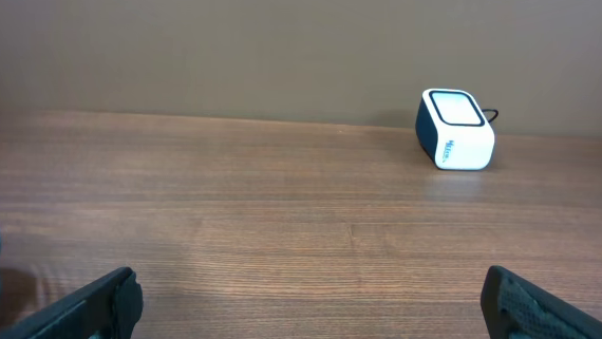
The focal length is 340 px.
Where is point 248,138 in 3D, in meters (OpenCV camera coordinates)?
(-0.083, -0.049, 0.551)

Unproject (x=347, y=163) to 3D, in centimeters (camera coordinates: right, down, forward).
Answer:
(6.9, -0.9, 50.2)

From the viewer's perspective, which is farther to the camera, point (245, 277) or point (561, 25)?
point (561, 25)

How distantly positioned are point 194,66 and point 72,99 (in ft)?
0.755

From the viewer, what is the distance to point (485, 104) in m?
0.629

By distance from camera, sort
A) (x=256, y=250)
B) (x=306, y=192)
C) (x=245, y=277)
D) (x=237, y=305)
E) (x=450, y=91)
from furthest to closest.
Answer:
(x=450, y=91)
(x=306, y=192)
(x=256, y=250)
(x=245, y=277)
(x=237, y=305)

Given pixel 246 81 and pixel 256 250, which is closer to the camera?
pixel 256 250

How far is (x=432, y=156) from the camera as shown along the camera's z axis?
0.508 m

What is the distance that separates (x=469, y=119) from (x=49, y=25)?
2.196ft

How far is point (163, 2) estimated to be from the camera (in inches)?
20.94

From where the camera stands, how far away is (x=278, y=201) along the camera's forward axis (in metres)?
0.413

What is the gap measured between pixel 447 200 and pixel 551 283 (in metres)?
0.144

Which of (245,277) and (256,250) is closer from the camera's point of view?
(245,277)

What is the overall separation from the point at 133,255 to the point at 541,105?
71.6cm

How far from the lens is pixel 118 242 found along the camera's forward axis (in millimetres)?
340

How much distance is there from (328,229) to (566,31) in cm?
55.2

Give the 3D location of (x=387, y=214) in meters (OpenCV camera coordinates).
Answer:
(0.102, 0.053, 0.403)

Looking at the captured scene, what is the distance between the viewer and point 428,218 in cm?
40.1

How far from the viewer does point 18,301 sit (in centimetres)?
27.9

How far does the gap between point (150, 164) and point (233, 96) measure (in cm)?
20.8

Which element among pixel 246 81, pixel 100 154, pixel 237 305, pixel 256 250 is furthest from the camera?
pixel 246 81

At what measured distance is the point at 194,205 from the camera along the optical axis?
0.398m

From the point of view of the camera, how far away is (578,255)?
1.184ft
